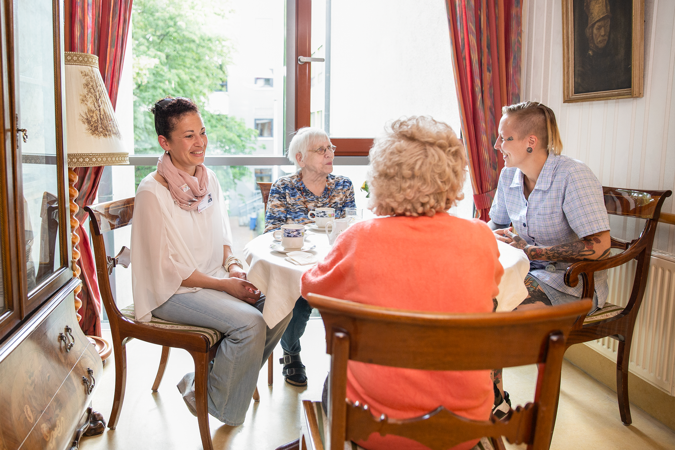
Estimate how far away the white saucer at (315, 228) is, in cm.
227.5
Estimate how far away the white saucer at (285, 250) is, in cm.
185.1
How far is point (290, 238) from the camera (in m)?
1.81
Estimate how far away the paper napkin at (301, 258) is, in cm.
169.6
